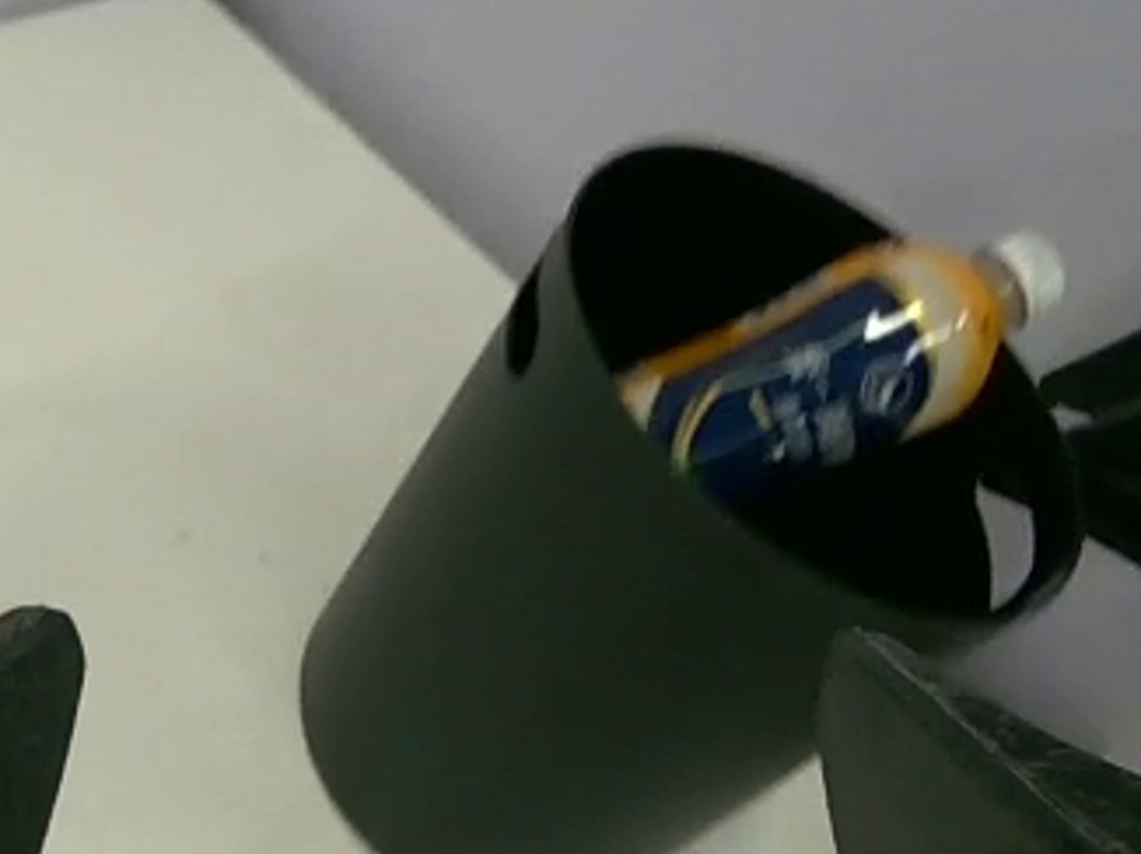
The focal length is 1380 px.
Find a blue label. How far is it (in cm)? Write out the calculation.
Pixel: (834, 383)
Edges: (762, 336), (828, 467)
Span in pixels = sqrt((828 - 762)**2 + (467 - 336)**2) = 147 px
Actual span ~ 4.9 cm
Depth = focal length * actual span / span in pixels = 1380 * 4.9 / 147 = 46.0 cm
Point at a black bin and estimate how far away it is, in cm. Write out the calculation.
Pixel: (561, 663)
Edges: (504, 327), (798, 762)
Span in pixels = sqrt((798 - 504)**2 + (762 - 327)**2) = 525 px
Actual span ~ 17.1 cm
Depth = focal length * actual span / span in pixels = 1380 * 17.1 / 525 = 44.9 cm
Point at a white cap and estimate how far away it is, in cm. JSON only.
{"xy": [1030, 257], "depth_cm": 47.9}
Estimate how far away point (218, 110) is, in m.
0.77
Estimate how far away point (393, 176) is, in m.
0.81
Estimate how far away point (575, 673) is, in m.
0.43
